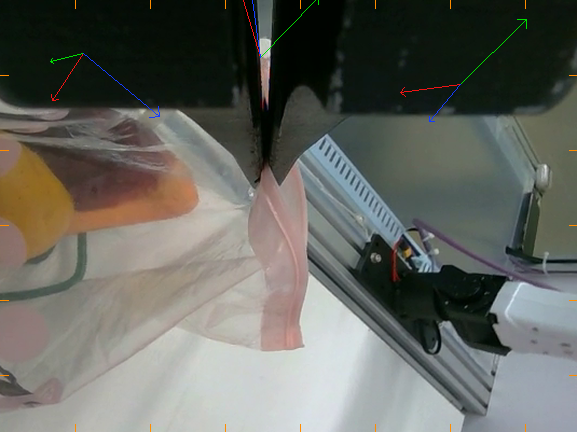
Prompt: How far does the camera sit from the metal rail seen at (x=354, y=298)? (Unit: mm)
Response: That's 534 mm.

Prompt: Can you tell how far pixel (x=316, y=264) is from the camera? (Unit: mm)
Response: About 501 mm.

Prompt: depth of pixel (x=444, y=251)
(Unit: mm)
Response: It's roughly 688 mm from the lens.

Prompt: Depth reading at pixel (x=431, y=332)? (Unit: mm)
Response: I'd say 607 mm.

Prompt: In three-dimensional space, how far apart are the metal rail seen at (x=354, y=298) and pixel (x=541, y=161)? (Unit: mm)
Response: ~705 mm

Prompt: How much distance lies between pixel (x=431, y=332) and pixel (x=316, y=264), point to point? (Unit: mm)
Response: It comes to 229 mm.

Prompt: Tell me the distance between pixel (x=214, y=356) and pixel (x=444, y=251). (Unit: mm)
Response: approx 441 mm

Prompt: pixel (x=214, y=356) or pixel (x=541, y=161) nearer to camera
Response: I'd say pixel (x=214, y=356).

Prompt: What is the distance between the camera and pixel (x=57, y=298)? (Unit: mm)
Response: Roughly 329 mm.

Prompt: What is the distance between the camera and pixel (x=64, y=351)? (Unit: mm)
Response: It's roughly 322 mm from the lens.

